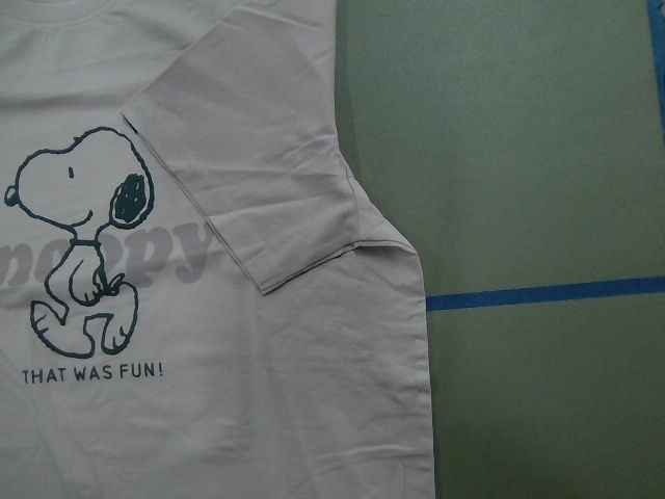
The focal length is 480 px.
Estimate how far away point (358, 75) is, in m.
0.335
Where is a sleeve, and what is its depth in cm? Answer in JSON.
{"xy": [236, 120], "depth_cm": 34.6}
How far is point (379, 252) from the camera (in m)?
0.325
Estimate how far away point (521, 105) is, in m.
0.318
